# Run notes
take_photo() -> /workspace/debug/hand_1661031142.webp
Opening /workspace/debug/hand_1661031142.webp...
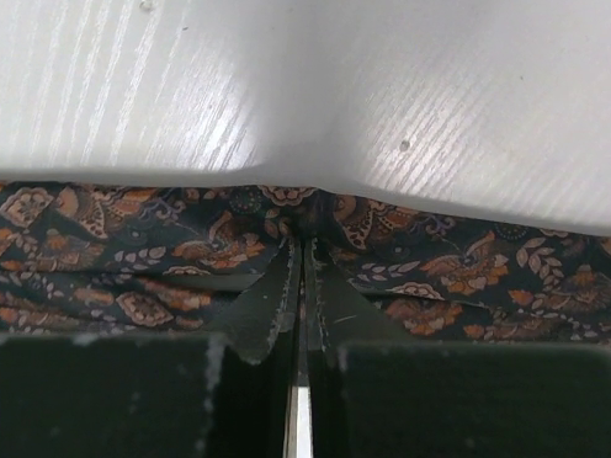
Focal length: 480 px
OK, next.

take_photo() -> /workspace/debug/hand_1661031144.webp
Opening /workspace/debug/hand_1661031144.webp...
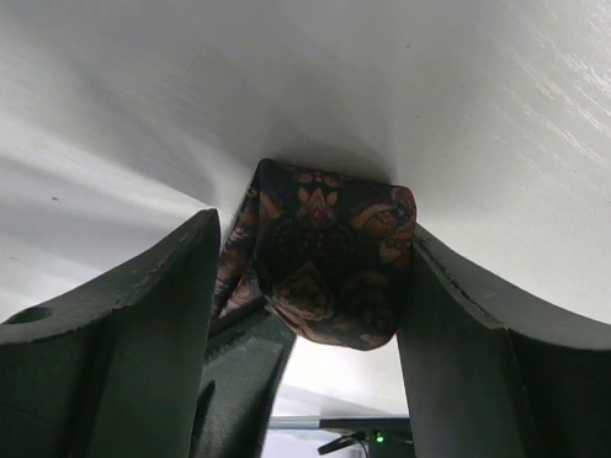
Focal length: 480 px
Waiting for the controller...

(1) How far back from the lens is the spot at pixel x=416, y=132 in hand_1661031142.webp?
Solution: About 5.9 in
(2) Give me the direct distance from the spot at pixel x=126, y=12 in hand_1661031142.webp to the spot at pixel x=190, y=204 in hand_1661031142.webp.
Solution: About 2.5 in
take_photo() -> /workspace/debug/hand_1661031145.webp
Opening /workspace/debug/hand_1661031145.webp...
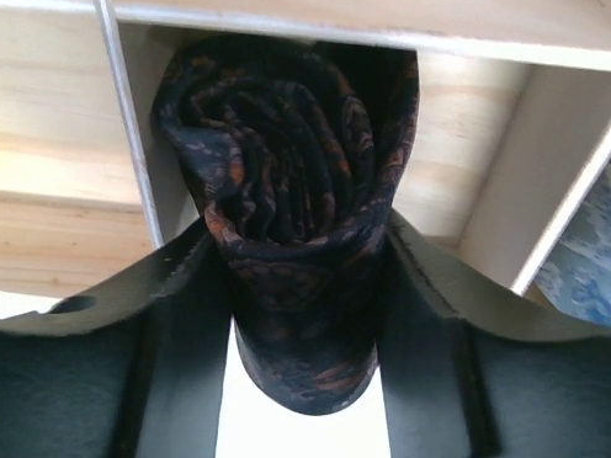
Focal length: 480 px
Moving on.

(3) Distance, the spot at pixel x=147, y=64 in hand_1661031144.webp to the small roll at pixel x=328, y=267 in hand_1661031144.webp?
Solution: About 2.8 in
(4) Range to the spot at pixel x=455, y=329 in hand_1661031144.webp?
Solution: About 3.4 in
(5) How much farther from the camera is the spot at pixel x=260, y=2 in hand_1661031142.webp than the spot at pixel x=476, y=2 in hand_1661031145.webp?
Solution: 1.2 in
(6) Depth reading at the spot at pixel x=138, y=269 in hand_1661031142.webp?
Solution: About 6.7 in
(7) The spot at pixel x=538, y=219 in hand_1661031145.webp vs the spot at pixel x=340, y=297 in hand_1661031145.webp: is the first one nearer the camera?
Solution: No
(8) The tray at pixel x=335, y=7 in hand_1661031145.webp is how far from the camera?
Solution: About 4.0 in
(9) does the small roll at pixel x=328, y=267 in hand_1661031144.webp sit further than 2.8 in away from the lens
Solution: Yes
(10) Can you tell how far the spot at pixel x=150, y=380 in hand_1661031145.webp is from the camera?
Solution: About 2.7 in
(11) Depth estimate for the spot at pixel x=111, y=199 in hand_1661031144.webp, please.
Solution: About 6.7 in
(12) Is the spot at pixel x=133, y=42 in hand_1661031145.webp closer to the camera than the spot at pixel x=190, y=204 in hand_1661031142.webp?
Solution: Yes
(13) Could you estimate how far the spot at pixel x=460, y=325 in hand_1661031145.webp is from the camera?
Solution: About 2.5 in
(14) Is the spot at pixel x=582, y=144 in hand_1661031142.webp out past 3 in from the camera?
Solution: Yes
